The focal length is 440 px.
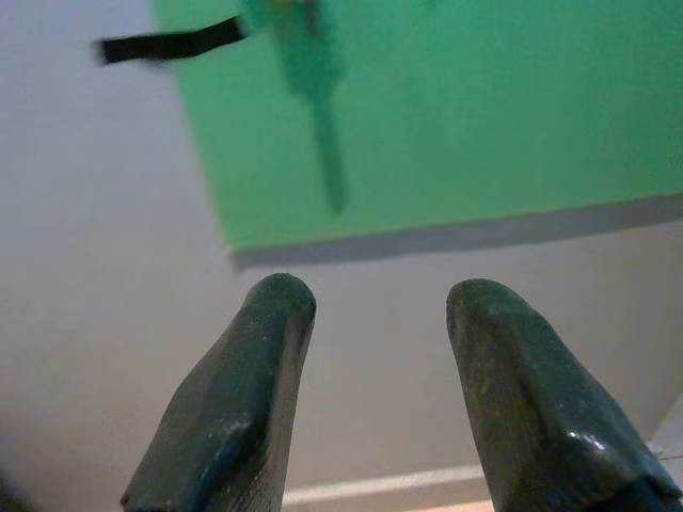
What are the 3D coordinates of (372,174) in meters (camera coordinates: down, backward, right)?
(-0.063, -0.336, 0.020)

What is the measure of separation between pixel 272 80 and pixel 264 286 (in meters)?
0.23

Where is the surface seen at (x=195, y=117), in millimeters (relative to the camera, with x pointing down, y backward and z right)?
(-97, -304, -107)

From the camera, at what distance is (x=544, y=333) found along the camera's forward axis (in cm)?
7.3

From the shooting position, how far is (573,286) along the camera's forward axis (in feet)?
1.45

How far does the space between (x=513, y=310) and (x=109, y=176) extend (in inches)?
13.28

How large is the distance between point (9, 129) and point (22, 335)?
229mm

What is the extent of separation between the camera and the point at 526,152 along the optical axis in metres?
0.34

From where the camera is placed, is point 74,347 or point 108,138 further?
point 74,347

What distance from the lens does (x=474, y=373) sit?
0.280 ft

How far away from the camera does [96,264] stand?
381mm

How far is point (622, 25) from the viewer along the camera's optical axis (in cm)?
28.4

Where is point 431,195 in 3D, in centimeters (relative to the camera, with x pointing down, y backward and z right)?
(-4.9, -35.2, 6.9)

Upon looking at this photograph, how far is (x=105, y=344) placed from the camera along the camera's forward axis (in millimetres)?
445

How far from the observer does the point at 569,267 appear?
1.393 feet

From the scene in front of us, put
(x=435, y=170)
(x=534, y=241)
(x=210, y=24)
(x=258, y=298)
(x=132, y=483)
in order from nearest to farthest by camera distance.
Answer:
(x=132, y=483), (x=258, y=298), (x=210, y=24), (x=435, y=170), (x=534, y=241)

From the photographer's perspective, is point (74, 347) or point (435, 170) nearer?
point (435, 170)

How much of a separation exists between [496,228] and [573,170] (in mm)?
77

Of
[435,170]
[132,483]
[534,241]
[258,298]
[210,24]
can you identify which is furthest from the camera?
[534,241]

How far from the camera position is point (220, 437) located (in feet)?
0.18

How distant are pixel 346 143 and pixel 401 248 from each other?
116mm

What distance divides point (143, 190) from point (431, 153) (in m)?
0.23

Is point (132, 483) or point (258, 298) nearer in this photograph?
point (132, 483)
